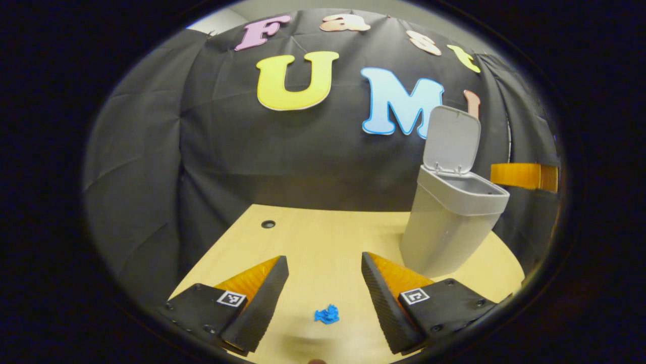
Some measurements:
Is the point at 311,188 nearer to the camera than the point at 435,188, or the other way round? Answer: The point at 435,188
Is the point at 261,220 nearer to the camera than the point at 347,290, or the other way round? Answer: The point at 347,290
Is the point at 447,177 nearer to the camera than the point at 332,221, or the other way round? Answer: The point at 447,177
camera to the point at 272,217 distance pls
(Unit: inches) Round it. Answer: ~25 inches
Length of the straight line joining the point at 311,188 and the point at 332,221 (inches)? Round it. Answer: ~7 inches
